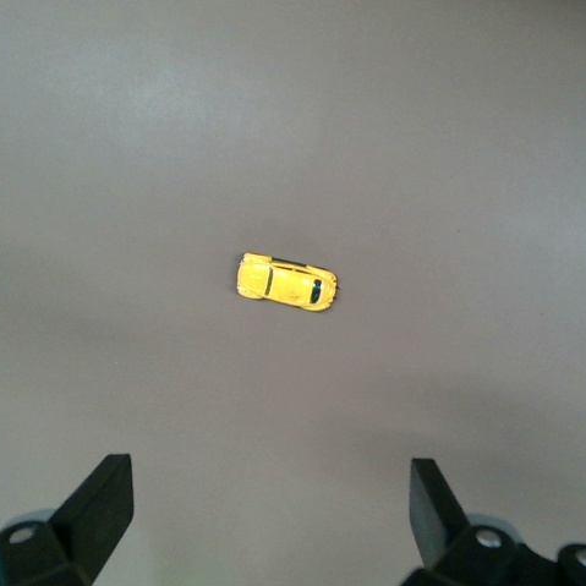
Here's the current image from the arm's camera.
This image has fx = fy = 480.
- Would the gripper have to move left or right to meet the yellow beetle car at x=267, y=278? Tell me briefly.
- The yellow beetle car at x=267, y=278 is positioned to the gripper's left.
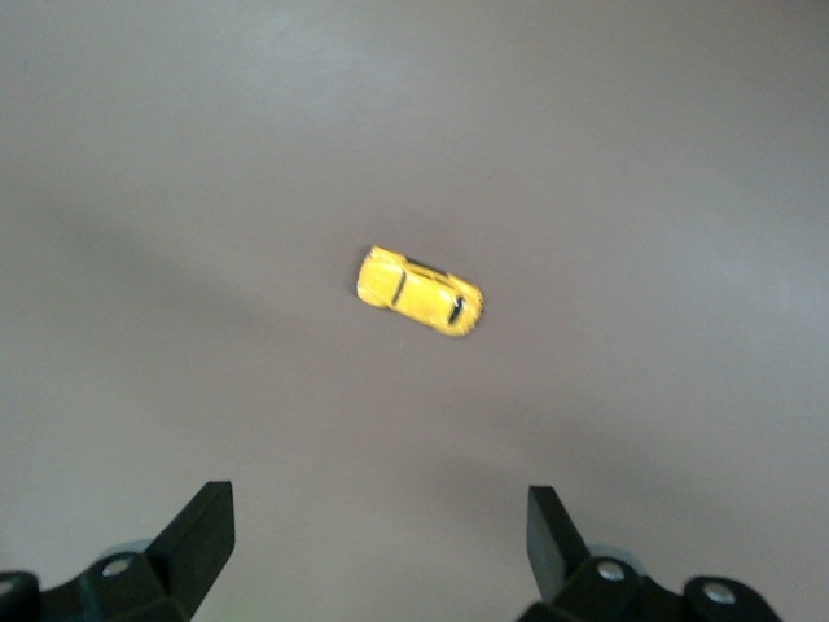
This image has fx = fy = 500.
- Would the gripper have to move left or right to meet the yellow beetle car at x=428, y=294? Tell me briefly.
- The yellow beetle car at x=428, y=294 is positioned to the gripper's right.
